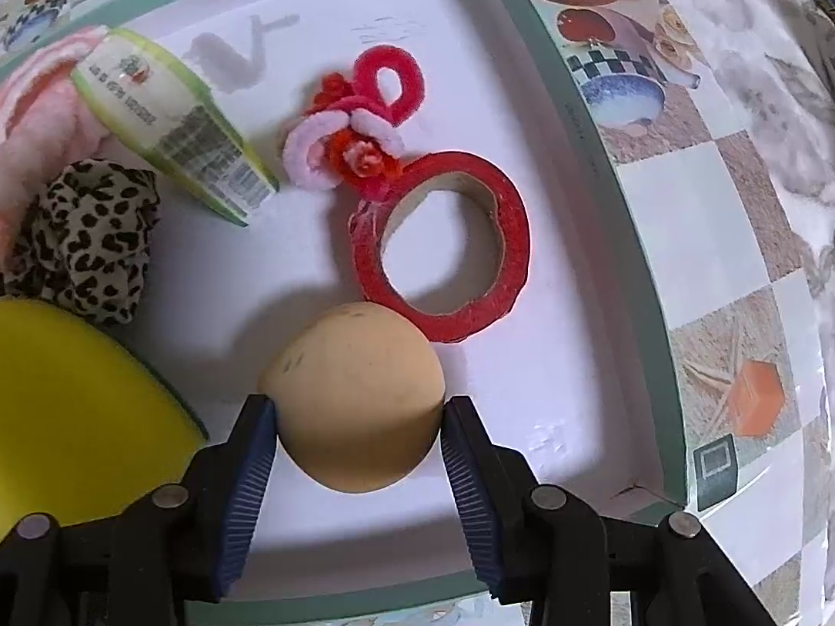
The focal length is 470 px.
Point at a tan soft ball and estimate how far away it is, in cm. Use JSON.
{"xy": [355, 393], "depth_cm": 11.5}
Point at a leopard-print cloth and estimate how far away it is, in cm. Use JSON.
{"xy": [91, 233], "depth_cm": 12.2}
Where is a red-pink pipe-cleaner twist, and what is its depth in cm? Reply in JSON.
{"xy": [351, 133], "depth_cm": 12.4}
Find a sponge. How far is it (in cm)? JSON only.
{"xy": [58, 416], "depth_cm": 9.9}
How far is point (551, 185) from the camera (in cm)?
14.8
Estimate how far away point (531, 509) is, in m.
0.071
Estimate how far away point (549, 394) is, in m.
0.138
